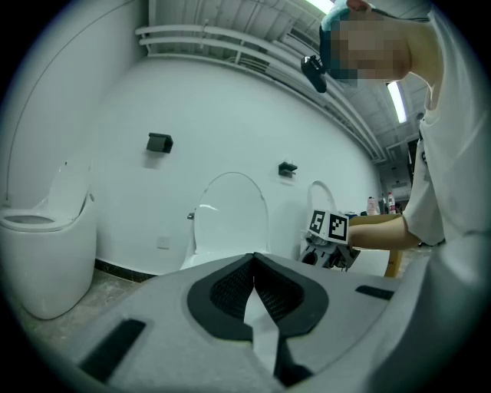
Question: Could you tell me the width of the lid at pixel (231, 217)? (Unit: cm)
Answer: ~35.2 cm

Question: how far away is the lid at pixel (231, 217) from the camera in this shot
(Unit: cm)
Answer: ~54.1 cm

